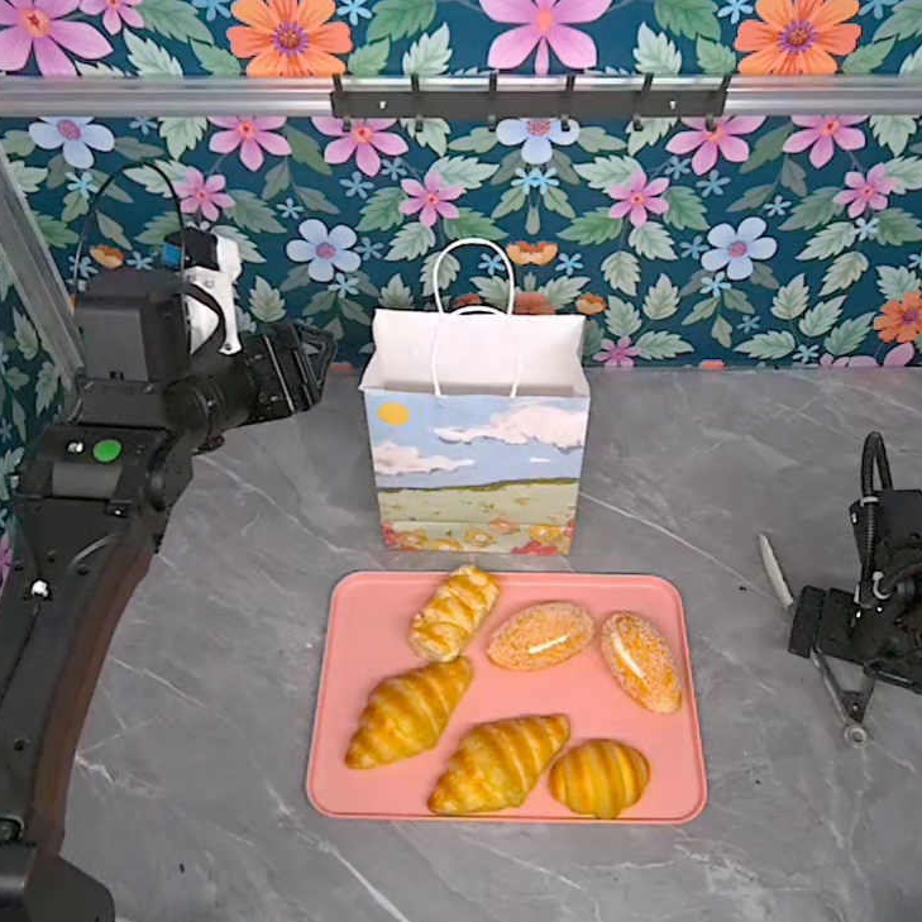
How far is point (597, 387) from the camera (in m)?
1.22
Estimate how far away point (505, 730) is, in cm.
88.4
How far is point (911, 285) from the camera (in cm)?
116.2
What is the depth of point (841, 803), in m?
0.88
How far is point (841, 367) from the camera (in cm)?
126.1
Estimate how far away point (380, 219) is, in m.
1.09
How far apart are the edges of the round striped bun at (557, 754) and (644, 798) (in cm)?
8.9
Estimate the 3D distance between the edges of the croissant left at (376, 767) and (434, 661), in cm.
11.3
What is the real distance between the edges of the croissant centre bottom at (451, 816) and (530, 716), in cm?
11.6
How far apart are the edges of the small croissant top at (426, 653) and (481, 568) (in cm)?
10.8
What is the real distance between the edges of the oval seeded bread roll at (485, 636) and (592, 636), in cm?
11.0
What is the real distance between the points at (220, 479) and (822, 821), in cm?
76.1
